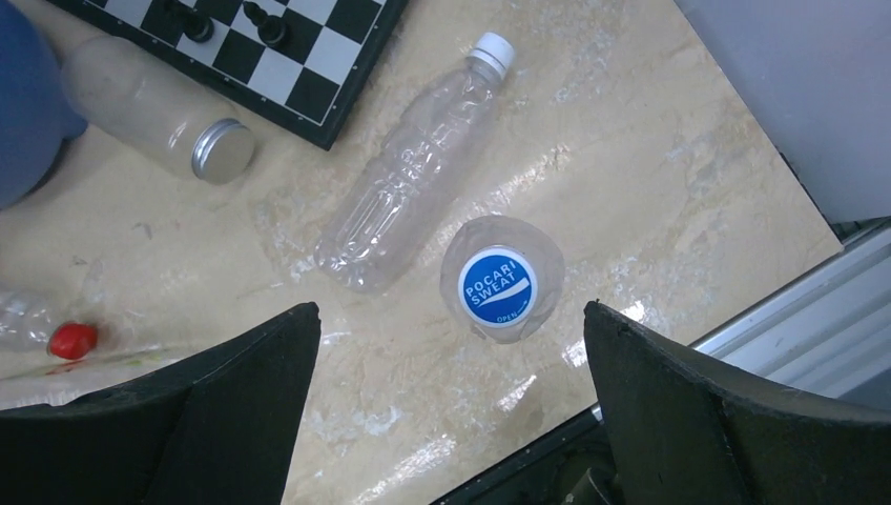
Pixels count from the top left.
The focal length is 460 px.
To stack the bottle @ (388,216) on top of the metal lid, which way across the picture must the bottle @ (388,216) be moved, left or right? left
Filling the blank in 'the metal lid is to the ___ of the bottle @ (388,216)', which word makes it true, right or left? left
